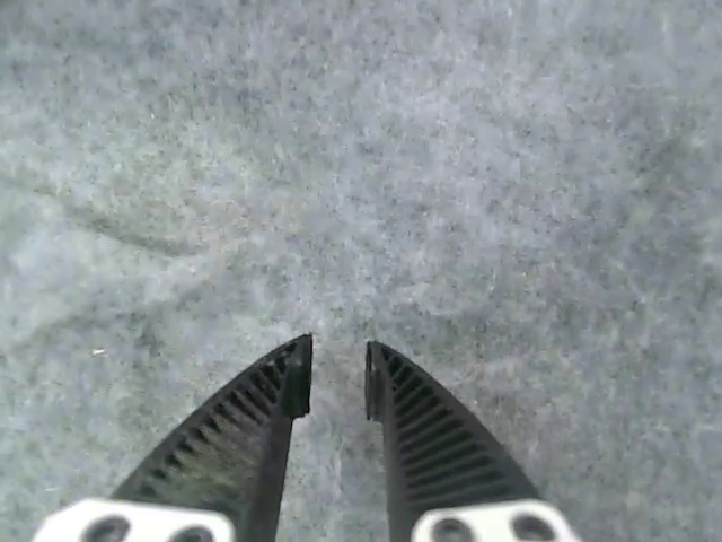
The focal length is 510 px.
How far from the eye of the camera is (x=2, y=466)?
141 millimetres

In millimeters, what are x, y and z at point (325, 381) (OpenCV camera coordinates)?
(-13, 31, 145)

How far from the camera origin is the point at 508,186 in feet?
0.508

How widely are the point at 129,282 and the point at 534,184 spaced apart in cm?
12.4

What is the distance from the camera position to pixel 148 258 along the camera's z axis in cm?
15.0

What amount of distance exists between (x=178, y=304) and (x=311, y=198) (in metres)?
0.050

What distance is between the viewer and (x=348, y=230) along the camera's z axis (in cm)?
15.3

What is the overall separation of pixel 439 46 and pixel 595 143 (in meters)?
0.057

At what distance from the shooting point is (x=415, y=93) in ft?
0.521

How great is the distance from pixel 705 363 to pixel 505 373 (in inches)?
2.26

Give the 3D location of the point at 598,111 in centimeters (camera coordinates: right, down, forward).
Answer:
(7.0, -5.0, 15.8)

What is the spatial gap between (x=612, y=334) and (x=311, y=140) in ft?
0.348

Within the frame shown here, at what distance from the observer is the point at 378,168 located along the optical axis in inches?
6.13

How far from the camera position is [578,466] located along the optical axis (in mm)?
143

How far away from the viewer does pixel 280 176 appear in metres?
0.155

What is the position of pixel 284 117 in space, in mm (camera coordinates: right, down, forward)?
(-27, -48, 158)

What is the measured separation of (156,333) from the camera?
14.8cm

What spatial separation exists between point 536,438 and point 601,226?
0.065 metres
